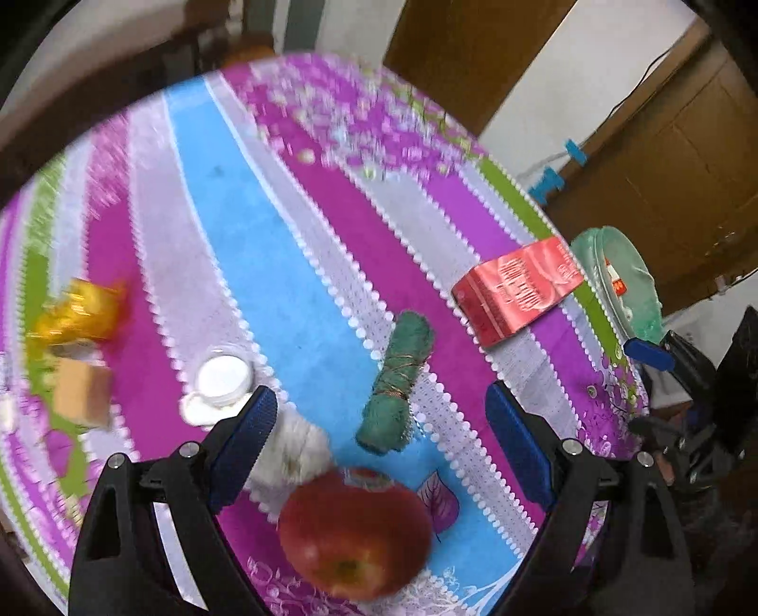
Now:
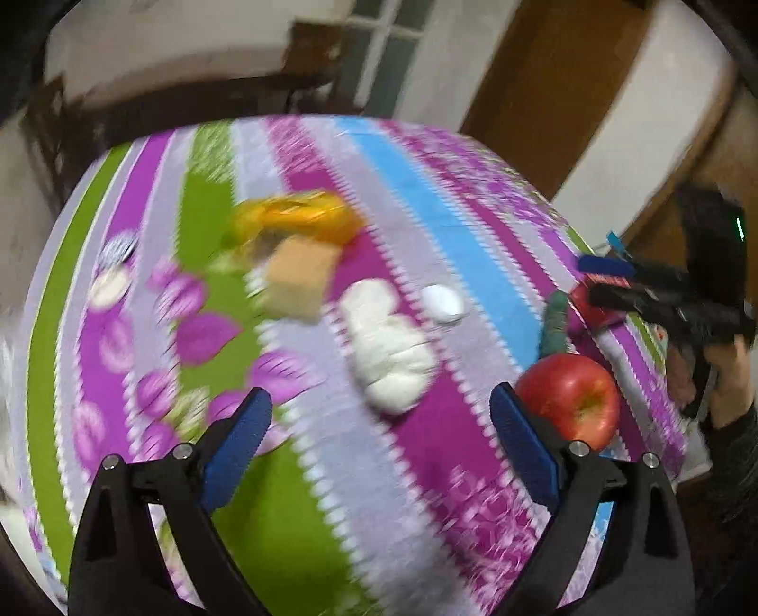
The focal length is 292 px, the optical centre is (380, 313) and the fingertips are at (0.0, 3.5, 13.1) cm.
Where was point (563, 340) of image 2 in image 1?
[394, 409]
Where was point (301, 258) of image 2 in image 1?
[67, 388]
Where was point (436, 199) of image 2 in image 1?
[252, 181]
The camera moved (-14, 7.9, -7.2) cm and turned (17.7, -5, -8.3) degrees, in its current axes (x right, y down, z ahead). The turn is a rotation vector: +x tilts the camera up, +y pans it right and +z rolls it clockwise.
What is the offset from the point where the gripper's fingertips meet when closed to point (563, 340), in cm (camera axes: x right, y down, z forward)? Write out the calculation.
Same point in image 1: (394, 409)
Lens distortion: large, but it has little effect on this depth
With the camera's turn undone = (394, 409) rotated by (-17.7, 5, 8.3) degrees = (401, 529)
Disparity in y = 529 − 340 = 189 px
Pixels from centre = 529 − 313 = 216 px
Depth = (focal length × move down − pixels from centre × move ahead) / disparity = (292 × 7.9 − 216 × (-7.2)) / 189 = (2306.8 − (-1555.2)) / 189 = 3862 / 189 = 20.4 cm
Right of the camera ≈ 14.9 cm
Down from the camera ≈ 2.2 cm
From the fingertips = (right, down, depth) − fingertips = (14.9, 2.2, 20.4) − (0.0, 3.5, 13.1) = (14.9, -1.3, 7.3) cm
Between the fingers? no
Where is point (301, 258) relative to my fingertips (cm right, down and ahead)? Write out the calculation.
Same point in image 1: (67, 388)
Lens distortion: too large to triangulate
Estimated depth ≈ 16.7 cm
Right of the camera ≈ -4.7 cm
Down from the camera ≈ -3.3 cm
From the fingertips = (right, down, depth) − fingertips = (-4.7, -3.3, 16.7) − (0.0, 3.5, 13.1) = (-4.7, -6.8, 3.6) cm
Between the fingers? no
